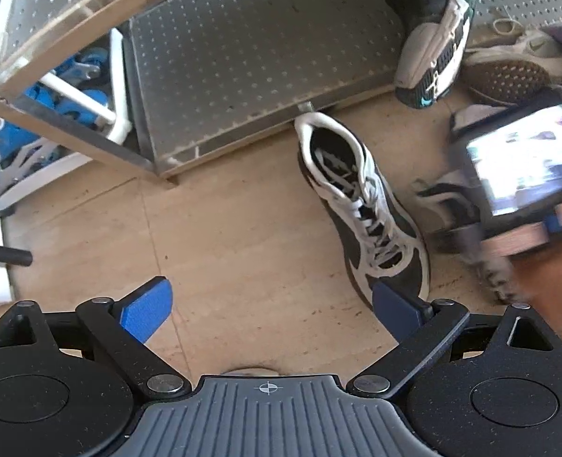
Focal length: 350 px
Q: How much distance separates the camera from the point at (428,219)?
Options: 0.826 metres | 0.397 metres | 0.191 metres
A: 0.397 metres
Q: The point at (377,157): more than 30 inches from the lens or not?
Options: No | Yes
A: No
